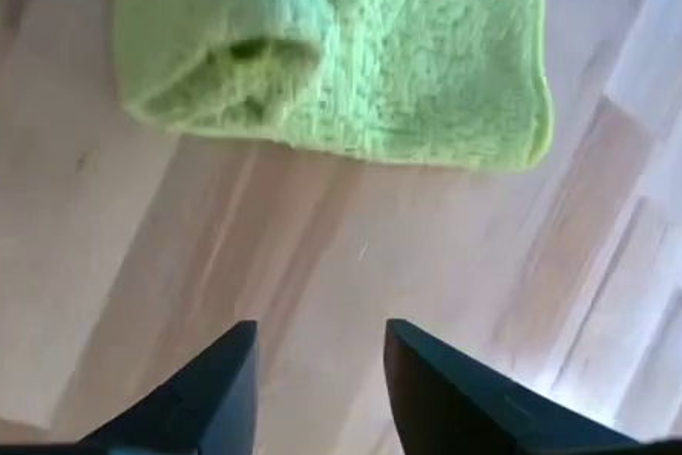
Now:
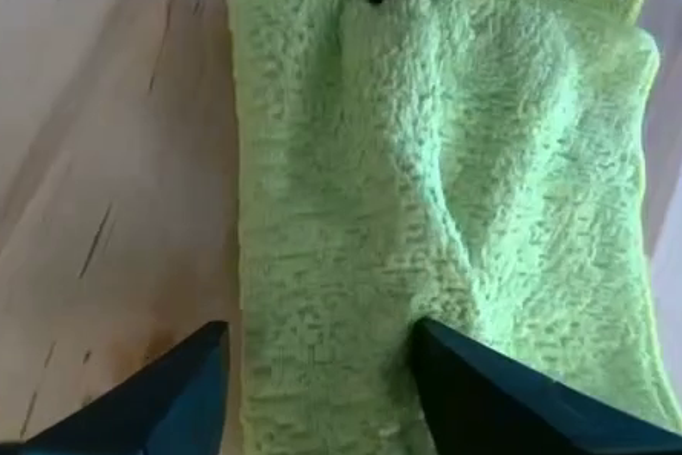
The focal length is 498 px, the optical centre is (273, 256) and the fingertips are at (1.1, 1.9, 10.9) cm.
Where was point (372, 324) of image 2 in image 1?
out of view
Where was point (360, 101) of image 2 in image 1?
out of view
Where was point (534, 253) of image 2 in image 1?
out of view
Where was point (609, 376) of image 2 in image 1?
[491, 62]
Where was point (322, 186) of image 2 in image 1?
out of view
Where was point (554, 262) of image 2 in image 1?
out of view
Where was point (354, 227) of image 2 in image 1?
out of view
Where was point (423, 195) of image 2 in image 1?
out of view
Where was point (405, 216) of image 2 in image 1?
out of view
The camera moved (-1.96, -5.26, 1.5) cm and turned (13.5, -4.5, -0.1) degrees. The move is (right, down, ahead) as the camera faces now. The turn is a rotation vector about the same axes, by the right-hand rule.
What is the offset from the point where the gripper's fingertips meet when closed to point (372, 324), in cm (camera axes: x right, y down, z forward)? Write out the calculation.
In image 1: out of view, so can't triangulate
Depth by eye ~ 10.7 cm
Right of the camera = (x - centre x) * depth / focal length = (372 - 273) * 10.7 / 498 = 2.1 cm
Down from the camera = (y - centre y) * depth / focal length = (324 - 256) * 10.7 / 498 = 1.5 cm
From the fingertips = (right, down, depth) - fingertips = (2.1, 1.5, 10.7) - (1.1, 1.9, 10.9) = (1.0, -0.4, -0.2) cm
Is that point where the fingertips would close? yes
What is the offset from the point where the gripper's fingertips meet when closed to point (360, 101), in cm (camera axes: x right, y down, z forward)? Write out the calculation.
In image 1: out of view, so can't triangulate
Depth by eye ~ 11.6 cm
Right of the camera = (x - centre x) * depth / focal length = (360 - 273) * 11.6 / 498 = 2.0 cm
Down from the camera = (y - centre y) * depth / focal length = (101 - 256) * 11.6 / 498 = -3.6 cm
From the fingertips = (right, down, depth) - fingertips = (2.0, -3.6, 11.6) - (1.1, 1.9, 10.9) = (0.9, -5.5, 0.7) cm
Is that point where the fingertips would close? no
